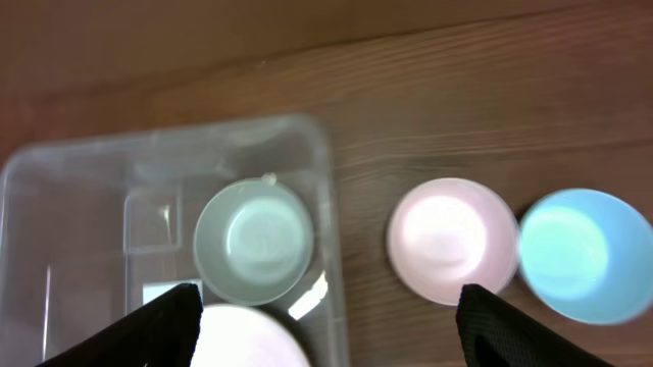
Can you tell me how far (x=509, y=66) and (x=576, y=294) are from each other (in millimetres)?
260

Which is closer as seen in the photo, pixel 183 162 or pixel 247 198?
pixel 183 162

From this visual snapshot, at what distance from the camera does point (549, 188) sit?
36.0 cm

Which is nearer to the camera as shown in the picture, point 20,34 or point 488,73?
point 488,73

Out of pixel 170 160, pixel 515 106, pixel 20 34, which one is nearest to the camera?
pixel 170 160

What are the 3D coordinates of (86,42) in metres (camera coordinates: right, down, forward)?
(-0.330, -0.195, 0.456)

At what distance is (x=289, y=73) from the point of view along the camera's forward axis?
418mm

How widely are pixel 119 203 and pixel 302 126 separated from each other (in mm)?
286

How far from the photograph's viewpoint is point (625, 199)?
0.350 m

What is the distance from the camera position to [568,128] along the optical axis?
0.369 meters

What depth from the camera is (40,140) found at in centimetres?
43.8

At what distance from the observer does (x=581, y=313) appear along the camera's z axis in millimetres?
318

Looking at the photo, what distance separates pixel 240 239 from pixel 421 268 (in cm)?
20.2

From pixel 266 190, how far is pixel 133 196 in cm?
17.5

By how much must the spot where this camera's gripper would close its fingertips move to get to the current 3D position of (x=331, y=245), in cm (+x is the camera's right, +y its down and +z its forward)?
(0.6, 1.2, 15.0)

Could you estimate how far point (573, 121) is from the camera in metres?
0.370

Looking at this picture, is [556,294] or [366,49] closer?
[556,294]

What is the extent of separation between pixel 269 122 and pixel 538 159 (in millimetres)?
302

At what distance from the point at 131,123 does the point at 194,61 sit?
116 millimetres

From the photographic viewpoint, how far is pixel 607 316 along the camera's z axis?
0.309m

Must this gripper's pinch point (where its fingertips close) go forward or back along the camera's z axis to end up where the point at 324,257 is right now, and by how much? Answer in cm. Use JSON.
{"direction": "forward", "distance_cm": 15.0}

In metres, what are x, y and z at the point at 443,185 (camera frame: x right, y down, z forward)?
(0.122, 0.003, 0.336)

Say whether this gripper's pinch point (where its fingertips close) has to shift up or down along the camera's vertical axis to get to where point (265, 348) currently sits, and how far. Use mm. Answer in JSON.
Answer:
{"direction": "down", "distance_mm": 134}

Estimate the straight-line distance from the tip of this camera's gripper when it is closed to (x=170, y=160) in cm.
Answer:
26.0

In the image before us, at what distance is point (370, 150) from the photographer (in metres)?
0.389

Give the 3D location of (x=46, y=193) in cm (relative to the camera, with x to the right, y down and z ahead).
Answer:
(-25.3, 1.0, 30.0)

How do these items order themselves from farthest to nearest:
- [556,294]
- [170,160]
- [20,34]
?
[20,34] > [556,294] > [170,160]
